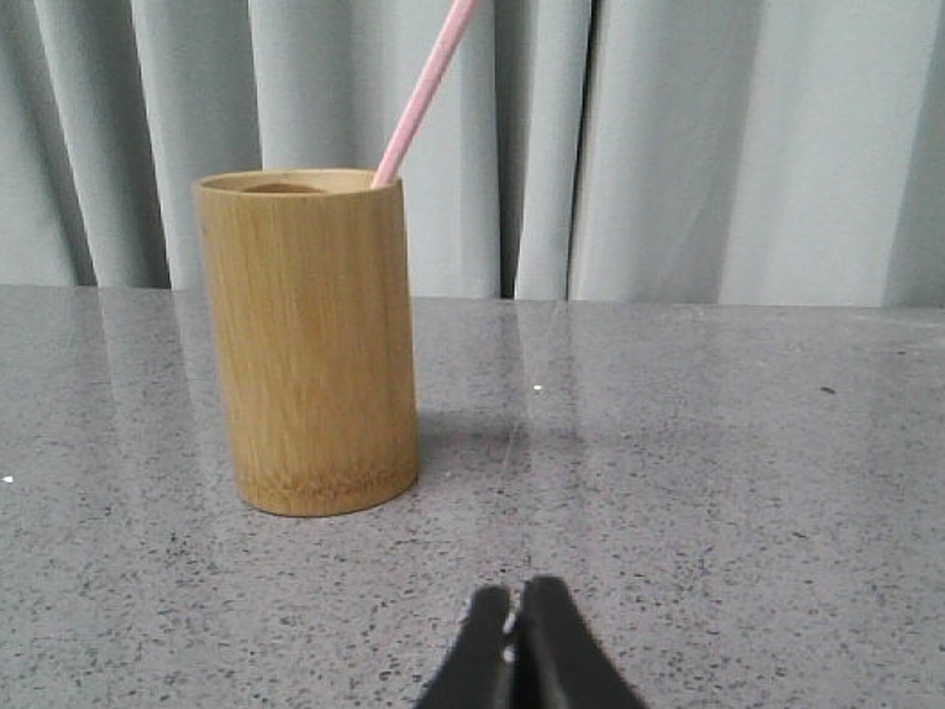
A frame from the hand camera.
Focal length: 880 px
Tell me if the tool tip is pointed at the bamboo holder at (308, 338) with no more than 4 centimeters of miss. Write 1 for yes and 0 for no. 0
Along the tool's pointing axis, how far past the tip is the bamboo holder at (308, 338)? 214 millimeters
